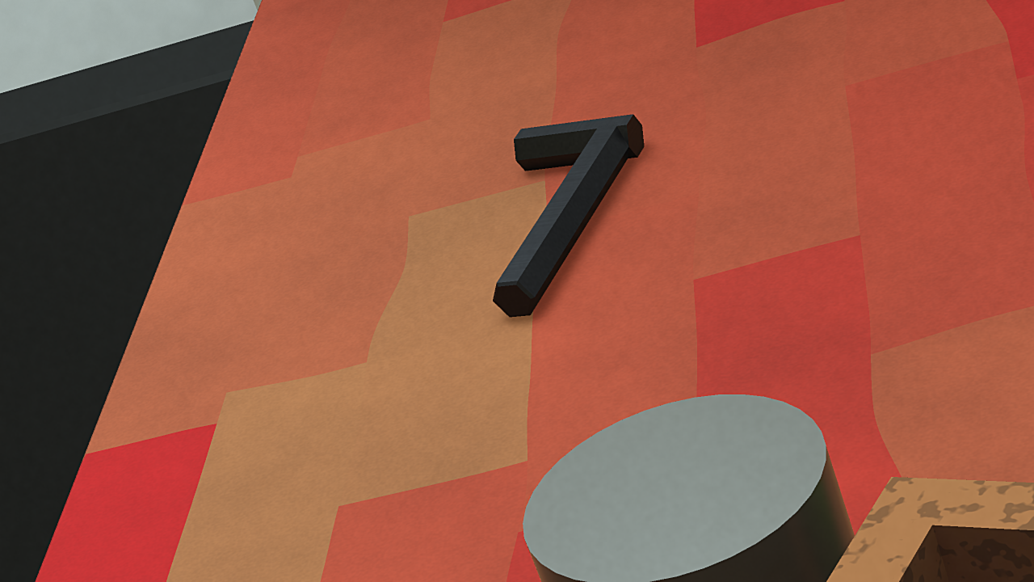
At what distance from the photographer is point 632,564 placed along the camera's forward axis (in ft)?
0.94

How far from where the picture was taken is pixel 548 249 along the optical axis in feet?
1.68

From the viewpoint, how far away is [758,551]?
11.17 inches

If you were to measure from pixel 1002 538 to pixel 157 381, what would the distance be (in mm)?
296

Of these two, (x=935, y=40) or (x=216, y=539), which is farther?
(x=935, y=40)

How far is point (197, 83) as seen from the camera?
150.4cm

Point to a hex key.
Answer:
(570, 202)

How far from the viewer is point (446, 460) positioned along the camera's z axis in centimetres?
46.5

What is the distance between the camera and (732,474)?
0.30 metres

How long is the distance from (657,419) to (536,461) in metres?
0.14

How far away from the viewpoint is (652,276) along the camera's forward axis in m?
0.50

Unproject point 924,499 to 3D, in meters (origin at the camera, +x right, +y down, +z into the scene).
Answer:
(0.044, 0.023, 0.274)

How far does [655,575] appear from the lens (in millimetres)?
284

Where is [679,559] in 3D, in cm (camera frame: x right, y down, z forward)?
(1.8, 3.1, 28.5)

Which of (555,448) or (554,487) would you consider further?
(555,448)

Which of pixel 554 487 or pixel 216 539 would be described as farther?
pixel 216 539

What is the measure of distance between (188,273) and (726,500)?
11.82 inches

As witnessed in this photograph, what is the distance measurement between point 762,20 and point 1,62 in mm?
2446
